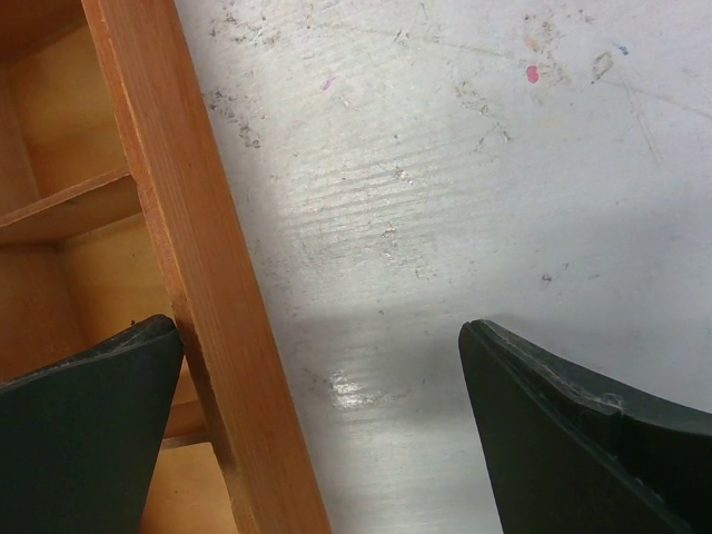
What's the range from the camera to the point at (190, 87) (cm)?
17.7
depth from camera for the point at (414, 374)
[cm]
17.4
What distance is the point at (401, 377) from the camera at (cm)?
17.5
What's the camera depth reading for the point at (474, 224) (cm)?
16.5
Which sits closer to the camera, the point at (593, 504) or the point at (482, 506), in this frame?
point at (593, 504)
